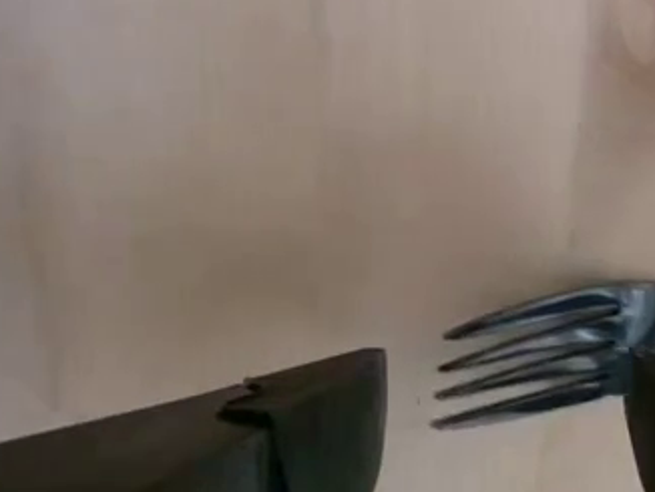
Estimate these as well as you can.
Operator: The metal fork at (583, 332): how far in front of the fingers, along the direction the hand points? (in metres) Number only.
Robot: 0.034
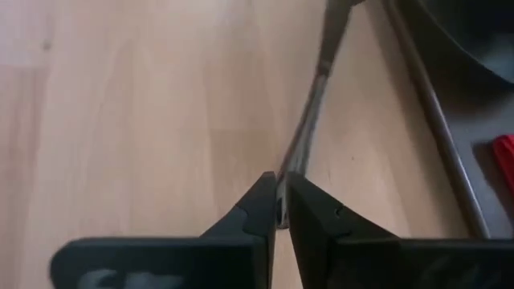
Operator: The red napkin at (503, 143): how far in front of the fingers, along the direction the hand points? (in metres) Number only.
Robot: 0.131
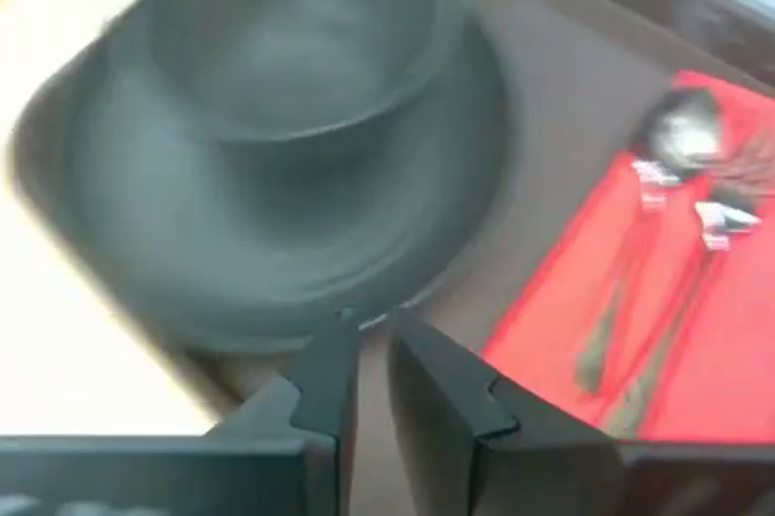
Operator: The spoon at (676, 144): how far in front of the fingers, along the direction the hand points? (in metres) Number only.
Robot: 0.171
